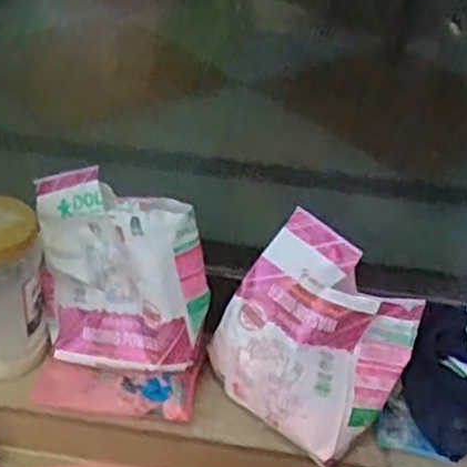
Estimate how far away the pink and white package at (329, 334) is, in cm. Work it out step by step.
Endpoints: (359, 248), (241, 406)
Actual size ≈ 19.6 cm
Apparent size = √((359 − 241)² + (406 − 248)²) = 197 px
Focal length ≈ 770 px
Depth = focal length × actual size ÷ apparent size = 770 × 19.6 ÷ 197 = 76.6 cm
